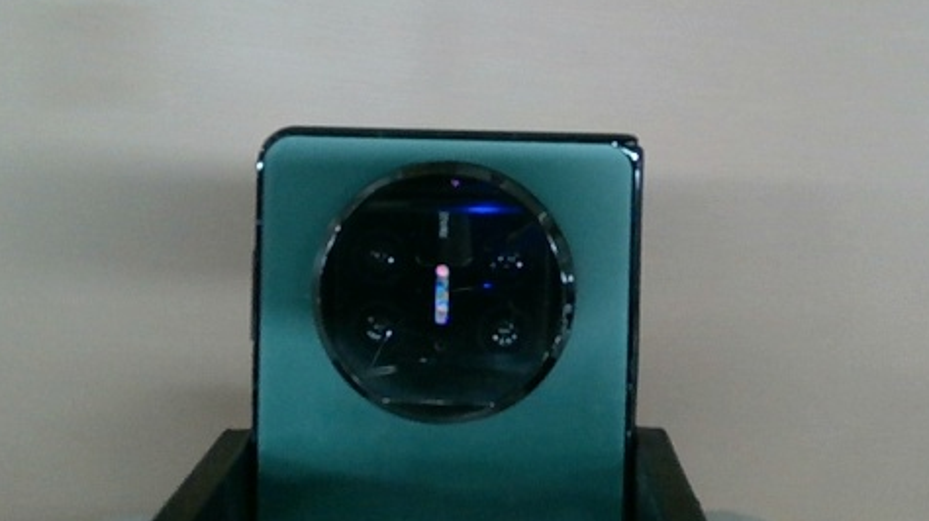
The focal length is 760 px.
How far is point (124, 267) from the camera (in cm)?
21.7
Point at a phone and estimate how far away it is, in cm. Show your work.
Location: (447, 275)
Opposite edges: (255, 379), (634, 387)
Size in pixels = sqrt((634 - 255)**2 + (387 - 379)**2) = 379 px
Physical size ~ 6.7 cm
Distance = focal length * physical size / size in pixels = 760 * 6.7 / 379 = 13.4 cm
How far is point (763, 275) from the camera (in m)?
0.24
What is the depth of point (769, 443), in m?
0.25
